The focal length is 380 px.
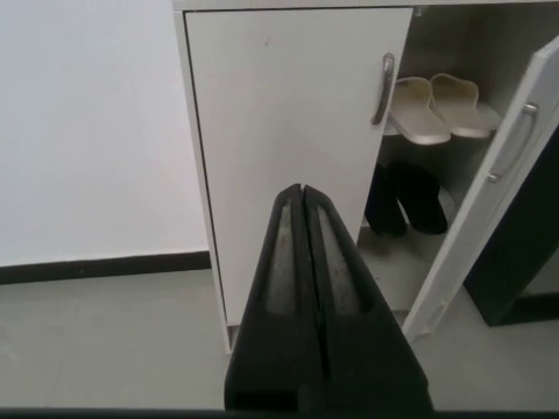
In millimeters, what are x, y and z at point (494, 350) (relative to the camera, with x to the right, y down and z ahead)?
(605, 400, 1079)

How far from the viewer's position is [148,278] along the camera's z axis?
1.165m

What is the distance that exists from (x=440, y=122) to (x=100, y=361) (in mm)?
998

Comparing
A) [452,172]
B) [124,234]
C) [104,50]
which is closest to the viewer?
[104,50]

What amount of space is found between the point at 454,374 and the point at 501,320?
228 millimetres

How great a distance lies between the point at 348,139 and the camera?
587mm

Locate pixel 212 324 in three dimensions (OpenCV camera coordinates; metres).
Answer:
(-0.195, 0.328, 1.079)

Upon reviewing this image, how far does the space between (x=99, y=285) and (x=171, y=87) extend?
67.6cm

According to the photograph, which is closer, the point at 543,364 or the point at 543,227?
the point at 543,227

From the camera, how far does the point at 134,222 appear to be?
41.33 inches

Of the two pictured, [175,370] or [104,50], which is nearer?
[104,50]

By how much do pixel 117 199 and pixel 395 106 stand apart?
72.1 centimetres

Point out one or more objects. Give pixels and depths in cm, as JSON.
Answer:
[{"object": "black slippers", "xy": [405, 200], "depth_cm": 88.2}, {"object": "beige slippers", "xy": [441, 107], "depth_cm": 70.8}]

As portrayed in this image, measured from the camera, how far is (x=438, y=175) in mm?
962

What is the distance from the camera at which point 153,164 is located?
3.057 ft

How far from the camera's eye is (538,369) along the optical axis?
41.35 inches

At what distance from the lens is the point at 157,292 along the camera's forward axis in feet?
3.731

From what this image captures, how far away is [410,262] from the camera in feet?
3.510
